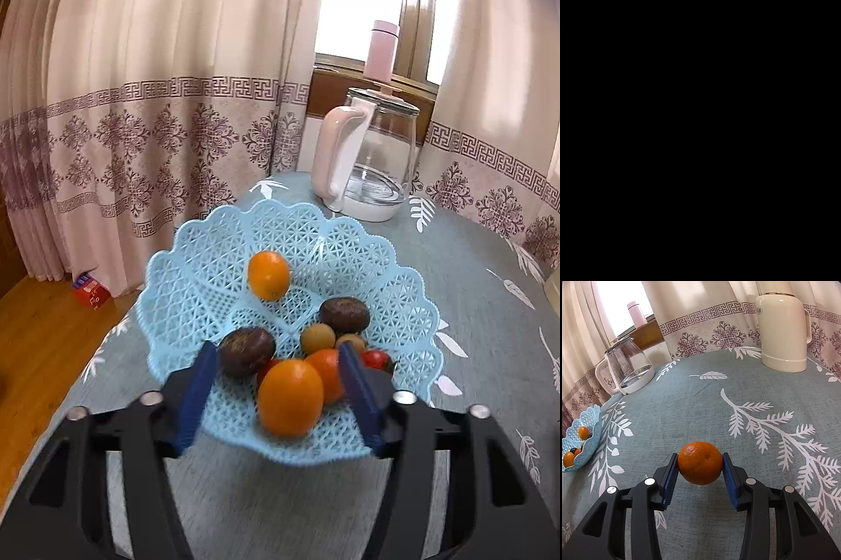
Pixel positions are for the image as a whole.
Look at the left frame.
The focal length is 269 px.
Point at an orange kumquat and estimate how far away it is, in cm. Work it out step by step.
Location: (269, 275)
Edges: (268, 250), (268, 301)
Size in pixels = 301 - 250 = 51 px
Actual size ≈ 4.2 cm
Distance from the camera = focal length * actual size / size in pixels = 269 * 4.2 / 51 = 22.2 cm
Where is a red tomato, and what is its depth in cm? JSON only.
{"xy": [378, 359], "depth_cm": 16.1}
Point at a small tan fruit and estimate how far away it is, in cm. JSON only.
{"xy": [317, 338], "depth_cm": 18.8}
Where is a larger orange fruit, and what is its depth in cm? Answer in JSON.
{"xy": [291, 396], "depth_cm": 12.8}
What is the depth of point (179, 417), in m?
0.068
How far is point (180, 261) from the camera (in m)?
0.195
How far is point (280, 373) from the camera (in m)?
0.136
